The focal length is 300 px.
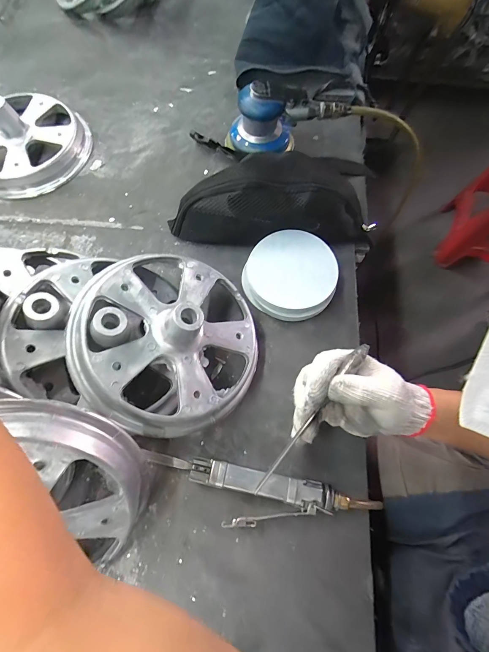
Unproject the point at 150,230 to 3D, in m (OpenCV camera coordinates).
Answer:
(-0.146, -0.148, 0.470)

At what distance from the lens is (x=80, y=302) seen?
12.63 inches

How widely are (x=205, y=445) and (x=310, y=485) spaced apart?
0.415 ft

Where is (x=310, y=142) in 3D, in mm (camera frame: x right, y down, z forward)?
(112, -313, 515)

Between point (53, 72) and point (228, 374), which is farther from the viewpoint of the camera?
point (53, 72)

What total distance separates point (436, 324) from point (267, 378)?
3.362 ft

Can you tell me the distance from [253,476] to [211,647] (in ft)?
0.685

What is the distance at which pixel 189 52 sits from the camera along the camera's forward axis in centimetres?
57.8

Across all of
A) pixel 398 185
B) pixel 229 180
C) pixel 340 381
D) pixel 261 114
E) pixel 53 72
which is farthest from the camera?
pixel 398 185

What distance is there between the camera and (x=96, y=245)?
45.7cm

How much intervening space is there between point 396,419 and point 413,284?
984mm

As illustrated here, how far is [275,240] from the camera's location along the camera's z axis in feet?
1.378

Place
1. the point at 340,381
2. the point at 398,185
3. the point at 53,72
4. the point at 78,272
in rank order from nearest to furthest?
the point at 340,381 < the point at 78,272 < the point at 53,72 < the point at 398,185

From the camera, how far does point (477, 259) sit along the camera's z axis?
1.072m

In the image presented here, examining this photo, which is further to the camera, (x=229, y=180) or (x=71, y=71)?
(x=71, y=71)

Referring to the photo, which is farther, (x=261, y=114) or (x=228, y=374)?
(x=261, y=114)

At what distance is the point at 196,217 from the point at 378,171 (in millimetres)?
1163

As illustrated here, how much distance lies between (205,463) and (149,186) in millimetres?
429

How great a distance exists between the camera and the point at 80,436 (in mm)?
249

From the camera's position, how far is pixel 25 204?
1.586 feet

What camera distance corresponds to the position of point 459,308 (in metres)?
1.132

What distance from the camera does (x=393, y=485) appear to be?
1.396 ft

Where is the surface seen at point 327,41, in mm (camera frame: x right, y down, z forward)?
(135, -460, 489)
